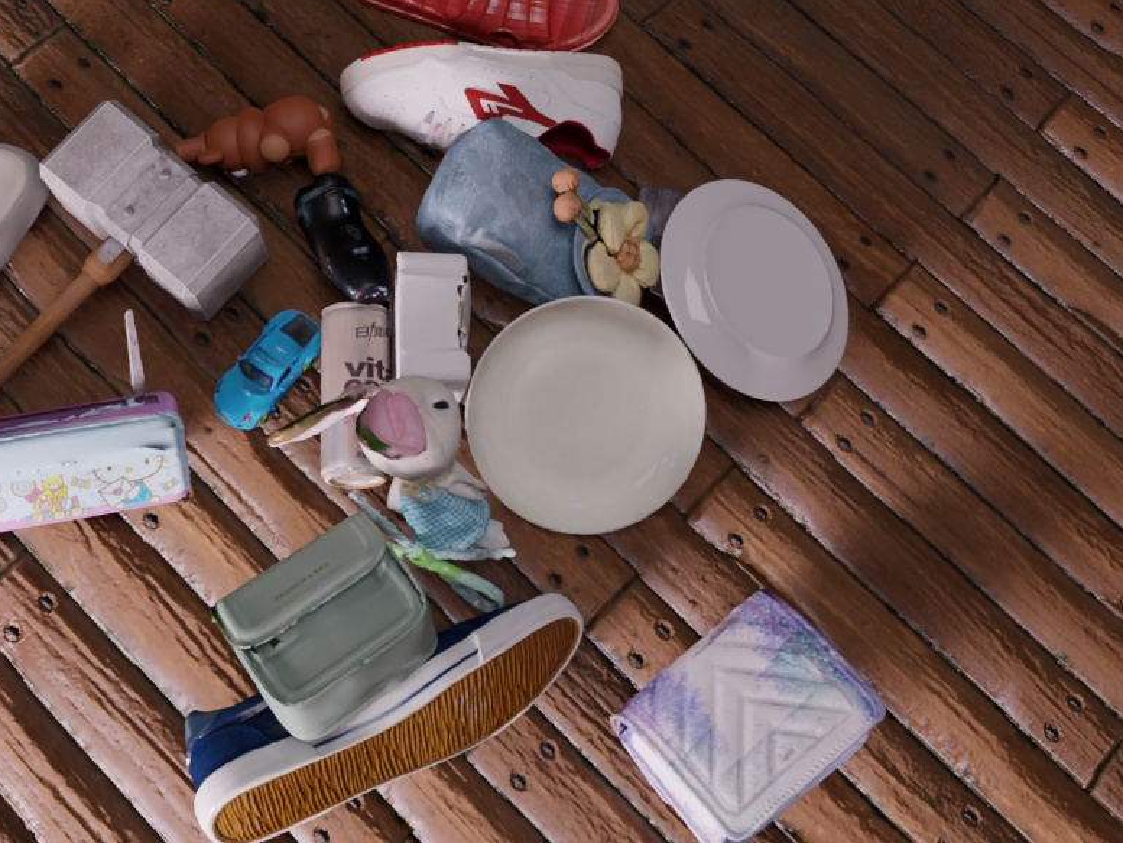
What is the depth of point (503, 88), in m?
1.058
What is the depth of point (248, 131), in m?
1.054
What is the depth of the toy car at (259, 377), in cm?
103.0
